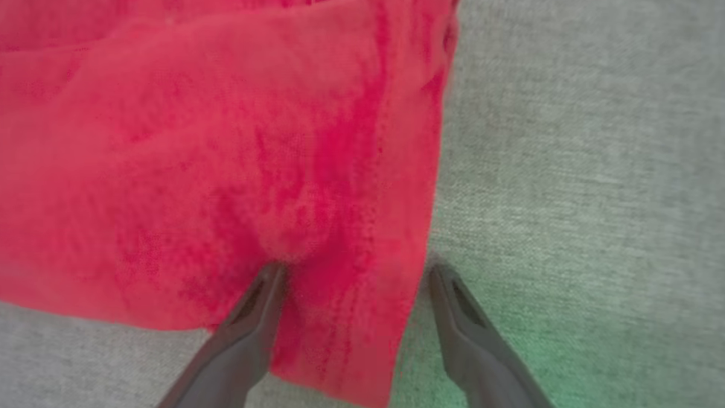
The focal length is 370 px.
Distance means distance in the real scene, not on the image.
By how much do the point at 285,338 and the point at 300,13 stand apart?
88 mm

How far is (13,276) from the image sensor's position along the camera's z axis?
0.348 feet

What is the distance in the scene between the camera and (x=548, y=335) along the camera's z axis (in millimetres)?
94

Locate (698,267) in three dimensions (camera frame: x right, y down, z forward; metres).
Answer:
(0.085, 0.016, 0.093)

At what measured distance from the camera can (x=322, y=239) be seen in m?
0.096

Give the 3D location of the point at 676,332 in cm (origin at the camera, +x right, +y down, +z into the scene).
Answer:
(7.9, 3.2, 9.2)

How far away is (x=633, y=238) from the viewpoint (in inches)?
3.74

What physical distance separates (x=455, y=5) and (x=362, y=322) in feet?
0.296

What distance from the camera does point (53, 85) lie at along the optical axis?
0.109m

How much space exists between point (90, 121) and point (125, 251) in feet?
0.129

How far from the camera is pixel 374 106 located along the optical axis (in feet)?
0.314

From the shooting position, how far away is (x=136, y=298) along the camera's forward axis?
101 mm

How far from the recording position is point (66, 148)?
103 millimetres

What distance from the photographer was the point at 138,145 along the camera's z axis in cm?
10.1

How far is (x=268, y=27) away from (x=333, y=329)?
0.271ft

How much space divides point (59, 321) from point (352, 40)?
0.120 metres

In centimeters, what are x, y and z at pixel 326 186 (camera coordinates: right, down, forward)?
(-0.9, -0.4, 9.5)

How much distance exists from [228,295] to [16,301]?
0.074m
